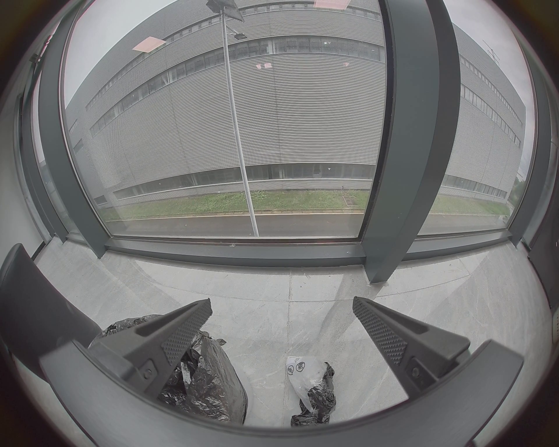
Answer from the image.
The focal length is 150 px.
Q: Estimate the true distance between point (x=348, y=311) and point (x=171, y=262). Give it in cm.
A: It comes to 67.8 centimetres.
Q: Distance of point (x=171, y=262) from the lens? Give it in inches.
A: I'd estimate 21.6 inches.
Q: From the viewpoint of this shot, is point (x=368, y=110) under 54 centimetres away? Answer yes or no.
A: yes
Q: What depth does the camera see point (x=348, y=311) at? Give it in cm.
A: Point (x=348, y=311) sits about 37.3 centimetres away.
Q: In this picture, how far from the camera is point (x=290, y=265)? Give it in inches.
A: 19.8 inches, roughly.
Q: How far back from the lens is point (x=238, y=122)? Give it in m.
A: 0.317 metres.
